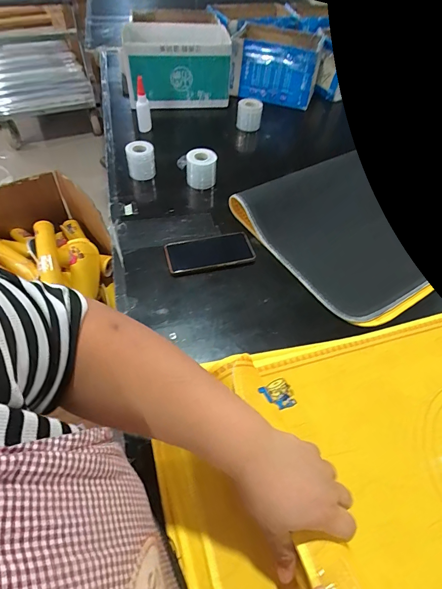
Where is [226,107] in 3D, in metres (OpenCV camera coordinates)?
(0.018, -0.570, 1.044)

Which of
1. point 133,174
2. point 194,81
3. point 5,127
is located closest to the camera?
point 133,174

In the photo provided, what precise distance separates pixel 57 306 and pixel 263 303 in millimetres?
391

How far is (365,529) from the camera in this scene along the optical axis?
381 millimetres

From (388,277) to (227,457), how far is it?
0.552 metres

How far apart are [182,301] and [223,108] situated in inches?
28.96

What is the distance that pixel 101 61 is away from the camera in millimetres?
1135

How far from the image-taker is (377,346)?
1.698 feet

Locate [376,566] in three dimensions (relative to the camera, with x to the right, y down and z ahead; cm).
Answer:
(16.4, 28.8, 36.3)

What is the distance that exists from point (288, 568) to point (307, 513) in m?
0.061

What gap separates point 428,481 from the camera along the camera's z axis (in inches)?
16.26

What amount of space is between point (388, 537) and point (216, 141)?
94.2cm

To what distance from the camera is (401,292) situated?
63.6cm

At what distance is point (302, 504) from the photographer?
306 millimetres

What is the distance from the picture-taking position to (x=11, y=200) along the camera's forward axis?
1.172m

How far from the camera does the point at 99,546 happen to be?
186 millimetres

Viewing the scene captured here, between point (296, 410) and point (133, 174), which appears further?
point (133, 174)

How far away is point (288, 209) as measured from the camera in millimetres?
702

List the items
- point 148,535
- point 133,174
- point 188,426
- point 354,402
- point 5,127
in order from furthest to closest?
point 5,127 > point 133,174 > point 354,402 > point 188,426 > point 148,535

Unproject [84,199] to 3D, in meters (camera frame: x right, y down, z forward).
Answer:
(-0.501, -0.349, 1.262)

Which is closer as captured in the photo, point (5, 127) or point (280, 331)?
point (280, 331)

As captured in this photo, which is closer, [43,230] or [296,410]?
[296,410]

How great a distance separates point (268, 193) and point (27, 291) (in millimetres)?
552
